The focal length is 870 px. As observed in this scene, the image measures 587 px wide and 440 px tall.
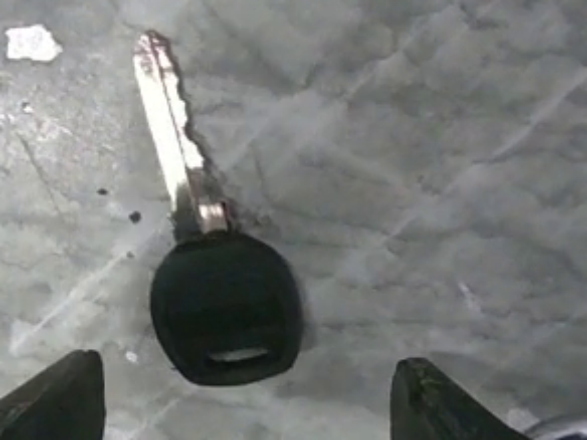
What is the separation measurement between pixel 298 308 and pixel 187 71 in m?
0.046

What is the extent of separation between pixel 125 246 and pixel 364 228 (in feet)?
0.140

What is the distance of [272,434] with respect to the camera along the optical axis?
0.171m

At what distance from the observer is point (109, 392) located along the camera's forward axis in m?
0.169

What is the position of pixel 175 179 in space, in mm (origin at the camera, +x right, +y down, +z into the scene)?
(-20, -7, 150)

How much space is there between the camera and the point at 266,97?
0.143 metres

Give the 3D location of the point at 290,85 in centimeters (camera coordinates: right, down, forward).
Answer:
(-0.1, -2.2, 14.2)

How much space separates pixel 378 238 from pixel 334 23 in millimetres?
38

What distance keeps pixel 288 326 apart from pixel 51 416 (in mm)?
52

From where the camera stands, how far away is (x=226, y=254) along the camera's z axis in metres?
0.149

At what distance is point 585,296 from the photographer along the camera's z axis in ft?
0.509

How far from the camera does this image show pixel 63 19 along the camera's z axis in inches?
5.48

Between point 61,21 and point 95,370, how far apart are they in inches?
2.20

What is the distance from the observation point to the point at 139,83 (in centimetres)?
14.3

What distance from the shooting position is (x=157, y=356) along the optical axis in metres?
0.165

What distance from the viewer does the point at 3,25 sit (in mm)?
140

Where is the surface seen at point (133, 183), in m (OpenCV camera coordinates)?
(-0.028, -0.006, 0.150)

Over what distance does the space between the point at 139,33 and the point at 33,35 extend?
0.017 meters
